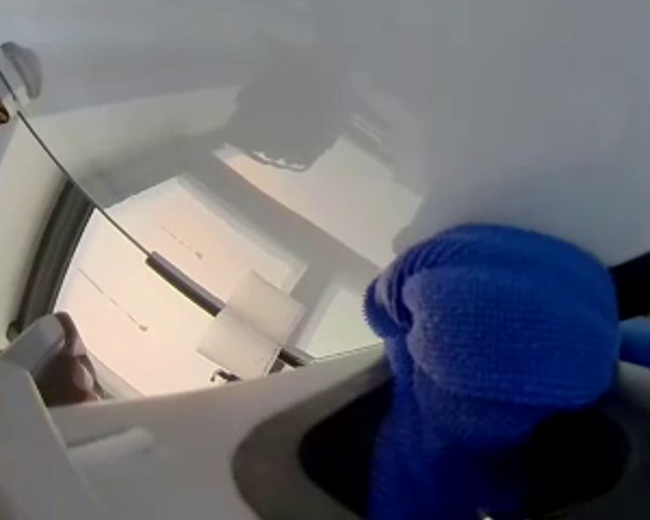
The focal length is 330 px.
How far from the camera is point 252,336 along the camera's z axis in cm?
50.4

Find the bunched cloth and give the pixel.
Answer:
[488,341]

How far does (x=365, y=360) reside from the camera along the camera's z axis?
99 millimetres

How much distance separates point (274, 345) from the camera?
0.506 meters

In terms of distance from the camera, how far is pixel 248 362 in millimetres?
500
